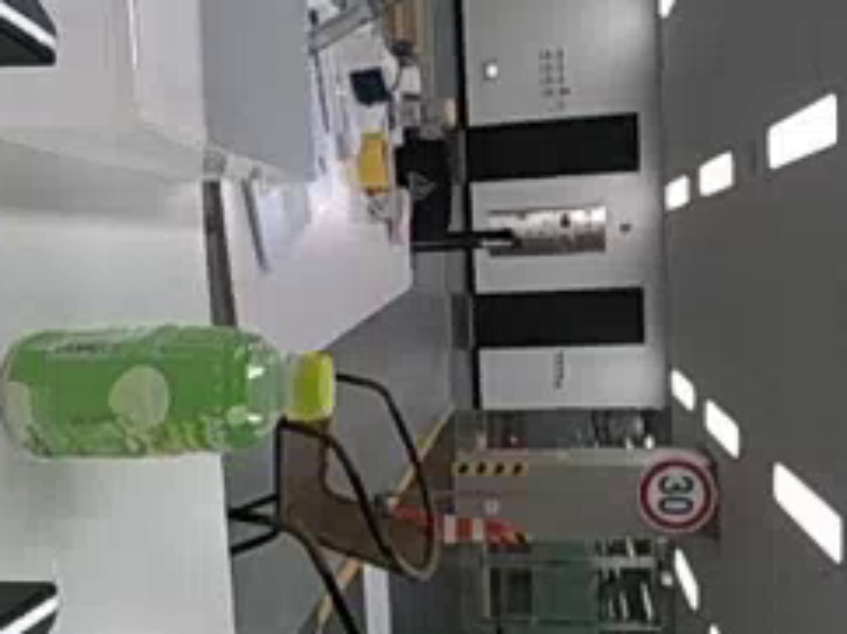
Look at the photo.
Operator: Which is bigger in real life, the bottle or the round sign?
Robot: the round sign
Operator: Relative position in the image: is the bottle right or left of the round sign?
Robot: left
Operator: If a person carried the round sign to the bottle, would they be moving it farther from the camera or closer to the camera?
Robot: closer
